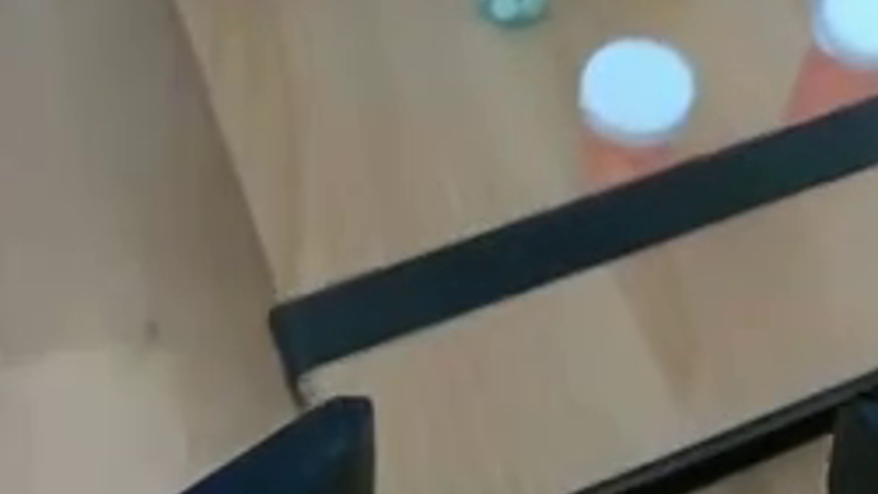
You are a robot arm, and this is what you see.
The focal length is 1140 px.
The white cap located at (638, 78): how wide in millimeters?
26 mm.
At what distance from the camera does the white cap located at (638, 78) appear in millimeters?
265 mm.
